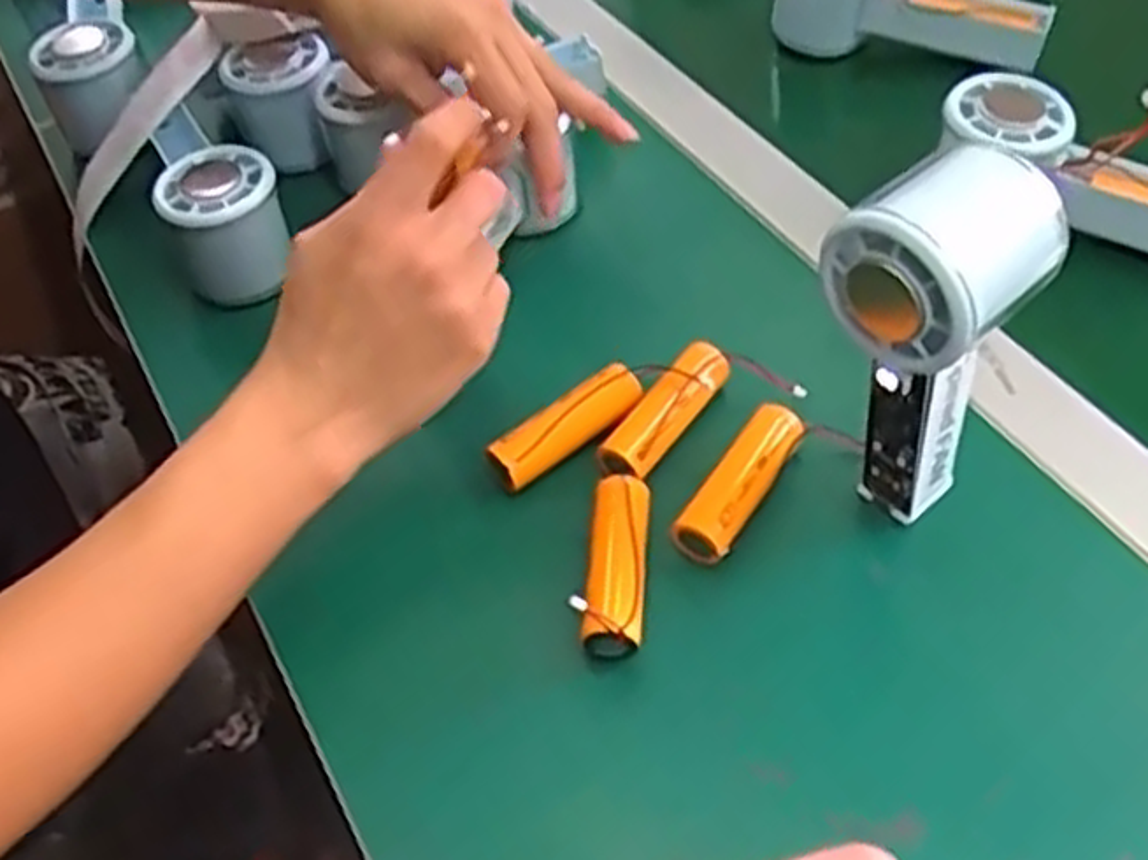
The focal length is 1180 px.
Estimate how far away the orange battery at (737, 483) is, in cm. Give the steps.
Edges: (788, 407), (688, 557)
Physical span ≈ 7.2 cm
Apparent span = √((788 − 688)² + (557 − 407)²) = 180 px
Depth = focal length × physical span ÷ apparent span = 1180 × 7.2 ÷ 180 = 47.2 cm
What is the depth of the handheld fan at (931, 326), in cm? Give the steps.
Edges: (1029, 160), (861, 496)
Physical span ≈ 13.3 cm
Apparent span = √((1029 − 861)² + (496 − 160)²) = 376 px
Depth = focal length × physical span ÷ apparent span = 1180 × 13.3 ÷ 376 = 41.7 cm
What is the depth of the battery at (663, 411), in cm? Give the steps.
Edges: (717, 347), (610, 473)
Physical span ≈ 6.9 cm
Apparent span = √((717 − 610)² + (473 − 347)²) = 165 px
Depth = focal length × physical span ÷ apparent span = 1180 × 6.9 ÷ 165 = 49.3 cm
